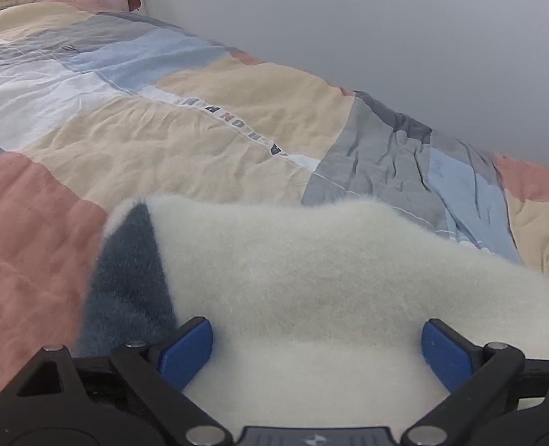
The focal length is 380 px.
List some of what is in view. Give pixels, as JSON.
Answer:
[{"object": "fluffy white garment", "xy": [344, 273]}]

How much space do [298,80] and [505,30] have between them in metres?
1.174

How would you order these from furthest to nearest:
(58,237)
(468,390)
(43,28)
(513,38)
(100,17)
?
(513,38) → (100,17) → (43,28) → (58,237) → (468,390)

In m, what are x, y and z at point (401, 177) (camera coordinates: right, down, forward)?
(0.157, -0.059, 0.450)

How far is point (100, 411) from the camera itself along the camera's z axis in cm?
6.4

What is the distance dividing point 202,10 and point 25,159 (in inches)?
57.87

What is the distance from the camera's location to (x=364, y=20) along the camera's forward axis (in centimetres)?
129.5

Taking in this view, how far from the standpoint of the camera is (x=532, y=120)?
1.271 meters

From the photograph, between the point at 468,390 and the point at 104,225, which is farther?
the point at 104,225

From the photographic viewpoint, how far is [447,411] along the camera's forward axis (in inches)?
2.50

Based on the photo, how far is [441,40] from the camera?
124.5 centimetres

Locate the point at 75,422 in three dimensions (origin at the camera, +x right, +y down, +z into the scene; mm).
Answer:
(-41, 38, 59)

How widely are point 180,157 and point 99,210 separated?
0.101m

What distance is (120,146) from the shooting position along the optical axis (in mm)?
307

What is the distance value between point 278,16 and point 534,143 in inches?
47.84

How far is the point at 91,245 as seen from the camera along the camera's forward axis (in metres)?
0.220

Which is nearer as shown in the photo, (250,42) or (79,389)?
(79,389)

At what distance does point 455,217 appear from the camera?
41.4 cm
